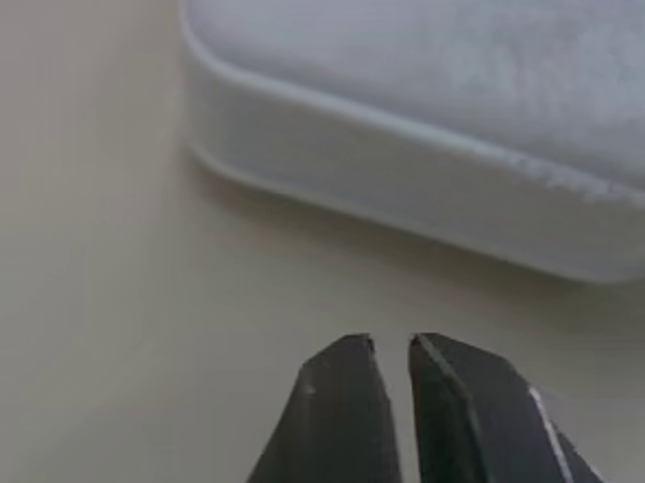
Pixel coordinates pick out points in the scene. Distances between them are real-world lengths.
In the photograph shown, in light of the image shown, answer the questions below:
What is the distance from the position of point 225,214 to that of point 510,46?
52 mm

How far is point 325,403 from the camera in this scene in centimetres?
7.5

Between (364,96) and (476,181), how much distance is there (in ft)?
0.066

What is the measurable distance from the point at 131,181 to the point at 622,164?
0.254 ft

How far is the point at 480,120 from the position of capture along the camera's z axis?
120 millimetres

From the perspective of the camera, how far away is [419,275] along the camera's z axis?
14.4cm

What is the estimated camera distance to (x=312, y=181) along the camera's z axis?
0.134 metres

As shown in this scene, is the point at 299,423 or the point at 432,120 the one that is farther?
the point at 432,120

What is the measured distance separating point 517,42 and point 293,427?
0.077 m

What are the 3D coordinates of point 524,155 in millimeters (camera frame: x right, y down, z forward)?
(28, -12, 121)

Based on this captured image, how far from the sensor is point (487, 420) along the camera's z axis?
7.2 centimetres

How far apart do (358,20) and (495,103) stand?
0.077 feet

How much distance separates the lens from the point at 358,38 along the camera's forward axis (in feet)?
0.409

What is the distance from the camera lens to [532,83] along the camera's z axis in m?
0.124

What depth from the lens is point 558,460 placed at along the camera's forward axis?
6.9cm

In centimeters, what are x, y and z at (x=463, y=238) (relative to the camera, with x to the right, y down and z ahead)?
(2.2, 0.0, 13.5)

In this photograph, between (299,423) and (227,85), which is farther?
(227,85)

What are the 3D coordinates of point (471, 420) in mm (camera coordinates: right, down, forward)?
(13, 15, 72)

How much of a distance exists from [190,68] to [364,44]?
0.025 metres

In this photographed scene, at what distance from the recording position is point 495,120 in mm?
120
